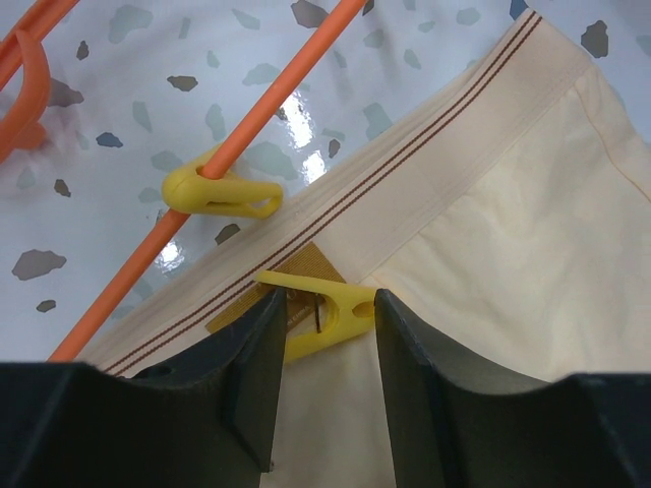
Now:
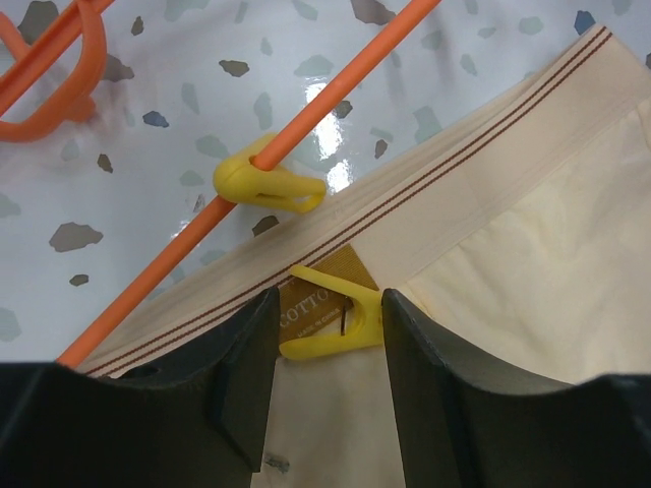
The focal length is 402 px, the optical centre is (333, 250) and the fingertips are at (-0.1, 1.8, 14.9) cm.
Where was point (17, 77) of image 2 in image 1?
out of view
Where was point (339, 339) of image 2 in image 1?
[316, 335]
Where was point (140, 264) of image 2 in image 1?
[106, 284]
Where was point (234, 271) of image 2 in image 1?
[201, 281]
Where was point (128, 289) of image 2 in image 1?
[93, 307]
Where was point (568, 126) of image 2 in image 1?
[512, 108]
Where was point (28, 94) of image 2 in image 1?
out of view
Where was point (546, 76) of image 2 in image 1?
[488, 63]
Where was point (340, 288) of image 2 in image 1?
[309, 286]
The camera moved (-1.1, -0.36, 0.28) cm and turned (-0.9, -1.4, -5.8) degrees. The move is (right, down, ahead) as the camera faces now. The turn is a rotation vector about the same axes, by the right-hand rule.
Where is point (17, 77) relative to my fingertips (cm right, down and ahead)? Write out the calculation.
In image 1: out of view, so can't triangulate
Depth: about 14.5 cm
Right of the camera: about -11.6 cm
Down from the camera: about -6.3 cm
Offset = (right, down, depth) - fingertips = (-11.6, -6.3, 14.5) - (-0.1, 1.8, 14.9) = (-11.5, -8.1, -0.4) cm
Between the fingers? no
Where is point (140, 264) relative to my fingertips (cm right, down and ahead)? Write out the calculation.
In image 1: (106, 284)
Lens distortion: small
Corrected for the turn = (106, 284) rotated by (0.9, 1.4, 5.8) degrees = (117, 255)
Shift in x = 117 - 140 = -23 px
Pixels from centre = 117 - 333 = -216 px
Depth = (focal length * move right - pixels from centre * move ahead) / shift = (402 * (-1.1) - (-216) * 0.28) / (-23) = (-442.2 - (-60.48)) / (-23) = -381.72 / (-23) = 16.6 cm
Right of the camera = (x - centre x) * depth / focal length = (140 - 333) * 16.6 / 402 = -8.0 cm
Down from the camera = (y - centre y) * depth / focal length = (264 - 250) * 16.6 / 402 = 0.6 cm
Offset = (right, down, depth) - fingertips = (-8.0, 0.6, 16.6) - (-0.1, 1.8, 14.9) = (-7.9, -1.2, 1.7) cm
Between the fingers? no
